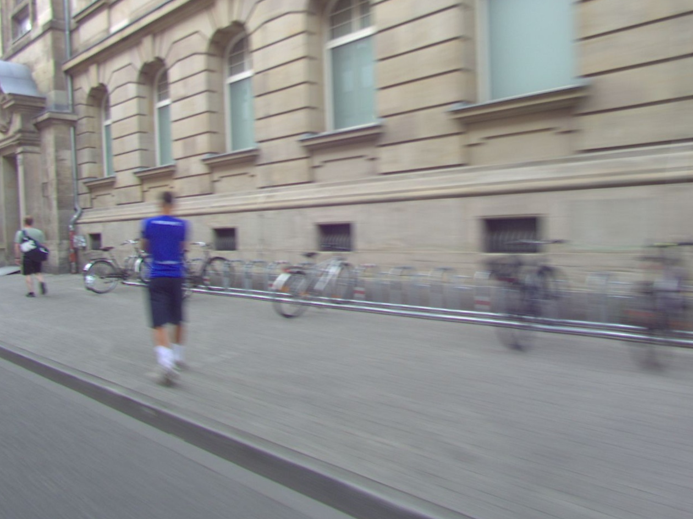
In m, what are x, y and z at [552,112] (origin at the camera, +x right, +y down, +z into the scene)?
(2.71, -1.87, 7.02)

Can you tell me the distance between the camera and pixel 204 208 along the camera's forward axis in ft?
40.9

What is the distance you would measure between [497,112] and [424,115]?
1.30 meters

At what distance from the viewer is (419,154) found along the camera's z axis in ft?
27.9

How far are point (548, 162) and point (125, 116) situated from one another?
1225 cm

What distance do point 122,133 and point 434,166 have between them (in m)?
10.6

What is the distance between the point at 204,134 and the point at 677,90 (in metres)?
9.69

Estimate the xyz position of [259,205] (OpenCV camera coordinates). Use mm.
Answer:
(-1735, -1065, 11045)

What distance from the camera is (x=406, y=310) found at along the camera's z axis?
26.9ft

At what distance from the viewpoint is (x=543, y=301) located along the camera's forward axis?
6.08 meters

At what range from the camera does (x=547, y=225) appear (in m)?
6.99

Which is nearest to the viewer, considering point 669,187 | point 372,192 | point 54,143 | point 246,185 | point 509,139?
point 669,187

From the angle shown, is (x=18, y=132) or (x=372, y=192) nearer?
(x=372, y=192)

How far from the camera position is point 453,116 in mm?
7878

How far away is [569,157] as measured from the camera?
6848 mm

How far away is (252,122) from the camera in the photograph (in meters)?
12.3

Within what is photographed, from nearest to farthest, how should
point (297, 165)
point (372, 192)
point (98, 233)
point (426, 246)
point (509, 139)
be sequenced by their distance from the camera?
1. point (509, 139)
2. point (426, 246)
3. point (372, 192)
4. point (297, 165)
5. point (98, 233)

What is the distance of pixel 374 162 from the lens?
9.26m

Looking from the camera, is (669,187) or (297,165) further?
(297,165)

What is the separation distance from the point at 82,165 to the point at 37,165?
178 cm

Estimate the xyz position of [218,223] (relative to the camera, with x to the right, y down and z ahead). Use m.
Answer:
(-2.76, -0.76, 11.98)

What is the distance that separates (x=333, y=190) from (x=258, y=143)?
2543 millimetres

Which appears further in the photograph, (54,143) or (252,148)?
(54,143)
